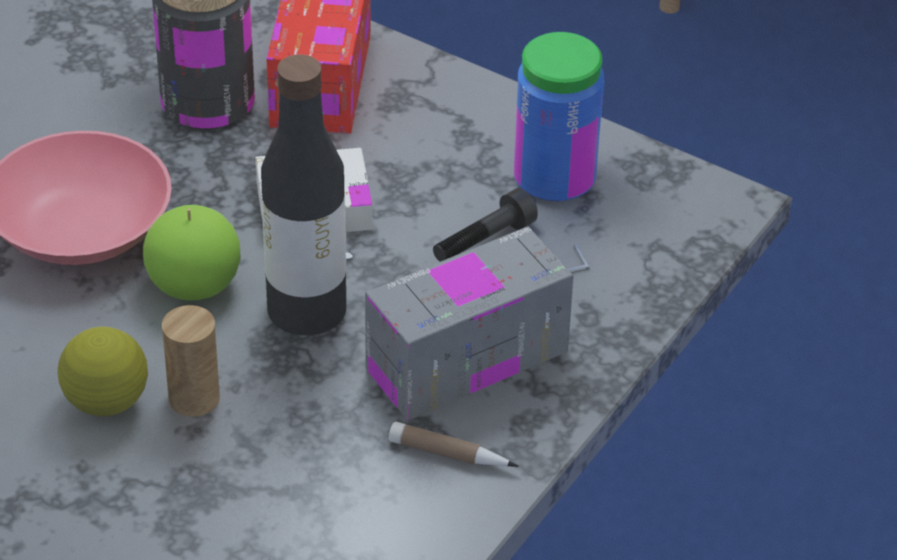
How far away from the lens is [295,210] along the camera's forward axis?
1736 mm

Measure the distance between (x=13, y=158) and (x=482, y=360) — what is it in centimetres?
41.9

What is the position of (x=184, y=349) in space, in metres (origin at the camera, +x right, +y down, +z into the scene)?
(-0.185, 0.049, 1.714)

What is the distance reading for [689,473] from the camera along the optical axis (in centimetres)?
283.5

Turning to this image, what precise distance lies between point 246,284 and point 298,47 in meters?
0.21

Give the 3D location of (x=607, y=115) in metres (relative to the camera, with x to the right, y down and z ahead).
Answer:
(0.215, -0.222, 3.300)

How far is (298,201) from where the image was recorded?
1730 millimetres

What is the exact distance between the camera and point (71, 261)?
6.017 feet

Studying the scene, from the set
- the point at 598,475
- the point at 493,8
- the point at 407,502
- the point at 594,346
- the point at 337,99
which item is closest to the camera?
the point at 407,502

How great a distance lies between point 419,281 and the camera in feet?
5.75

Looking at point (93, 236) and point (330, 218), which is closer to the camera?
point (330, 218)

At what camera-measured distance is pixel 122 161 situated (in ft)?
6.31

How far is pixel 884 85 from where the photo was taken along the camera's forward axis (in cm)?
335.6

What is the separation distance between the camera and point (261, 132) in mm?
1990

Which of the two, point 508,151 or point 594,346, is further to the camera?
point 508,151

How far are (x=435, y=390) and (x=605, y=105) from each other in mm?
1606

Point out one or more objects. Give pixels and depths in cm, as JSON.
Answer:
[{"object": "marker", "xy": [445, 446], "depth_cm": 172.7}, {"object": "bolt", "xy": [509, 213], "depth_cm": 189.2}]

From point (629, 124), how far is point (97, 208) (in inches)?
58.05
